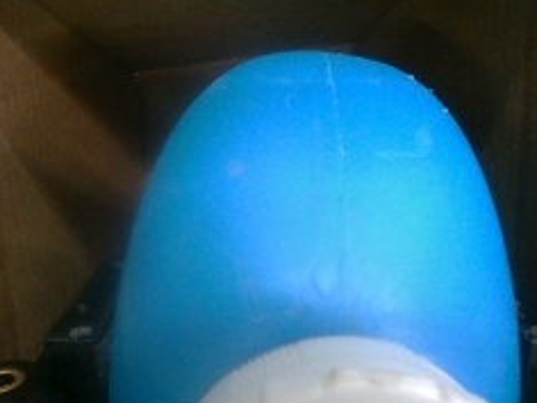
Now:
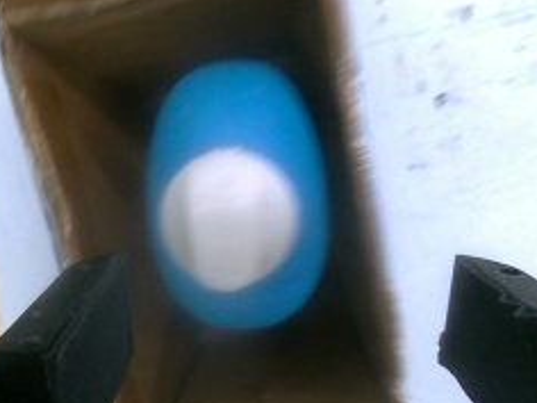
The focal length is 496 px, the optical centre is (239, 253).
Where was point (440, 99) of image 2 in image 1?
hidden
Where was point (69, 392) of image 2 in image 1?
on the gripper
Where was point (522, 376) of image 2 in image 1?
on the gripper
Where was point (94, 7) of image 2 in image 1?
out of view
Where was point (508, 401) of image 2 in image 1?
on the gripper
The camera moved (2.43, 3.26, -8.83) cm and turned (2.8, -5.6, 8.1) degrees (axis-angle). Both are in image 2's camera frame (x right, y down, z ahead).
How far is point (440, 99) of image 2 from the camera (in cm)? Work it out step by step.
In image 1: hidden, so can't triangulate
Depth ≈ 29.4 cm
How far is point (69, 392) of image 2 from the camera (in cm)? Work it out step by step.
In image 1: it moves with the camera, so can't triangulate
Depth ≈ 7.2 cm
